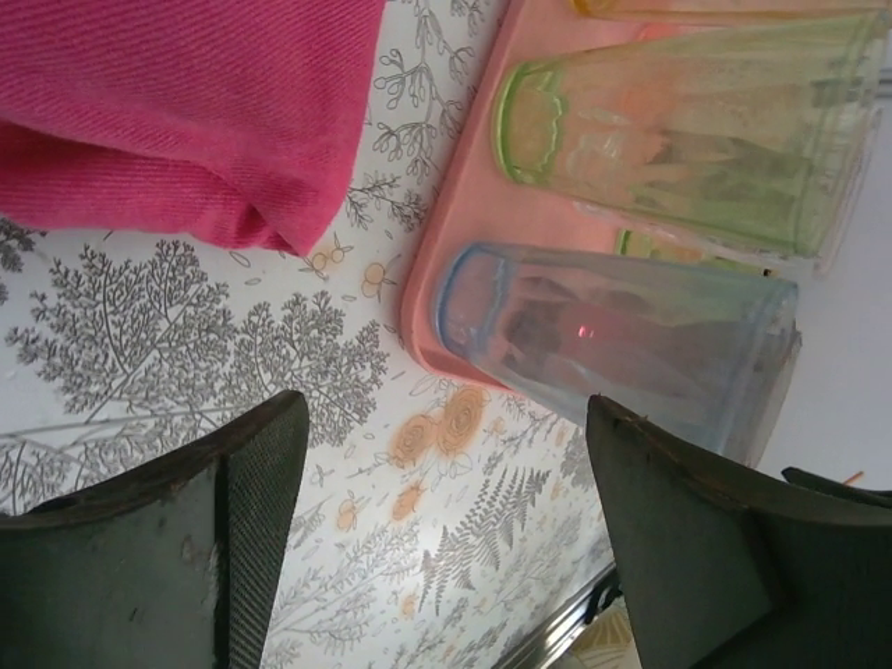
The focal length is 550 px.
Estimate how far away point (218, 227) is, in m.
0.16
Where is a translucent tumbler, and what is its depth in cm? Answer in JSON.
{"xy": [689, 344], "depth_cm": 18.5}
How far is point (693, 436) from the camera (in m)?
0.18
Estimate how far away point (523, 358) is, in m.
0.23
